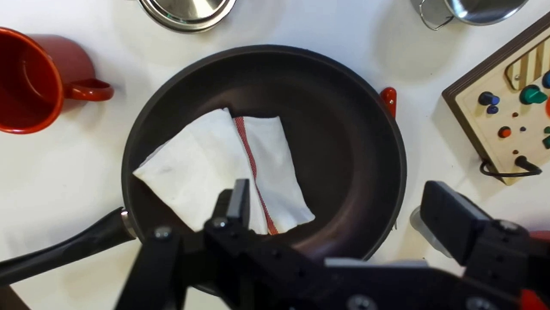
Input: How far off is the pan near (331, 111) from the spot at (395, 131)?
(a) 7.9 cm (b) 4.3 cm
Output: a
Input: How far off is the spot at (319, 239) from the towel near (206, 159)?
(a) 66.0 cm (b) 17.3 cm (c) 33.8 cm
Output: b
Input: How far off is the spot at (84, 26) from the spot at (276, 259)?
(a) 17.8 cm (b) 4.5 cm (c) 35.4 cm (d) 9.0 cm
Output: c
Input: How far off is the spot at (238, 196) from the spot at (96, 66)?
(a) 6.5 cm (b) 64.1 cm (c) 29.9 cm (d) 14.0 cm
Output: c
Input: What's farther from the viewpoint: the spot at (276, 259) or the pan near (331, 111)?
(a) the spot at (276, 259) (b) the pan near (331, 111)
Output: b
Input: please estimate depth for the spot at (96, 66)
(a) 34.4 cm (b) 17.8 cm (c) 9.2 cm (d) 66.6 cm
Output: a
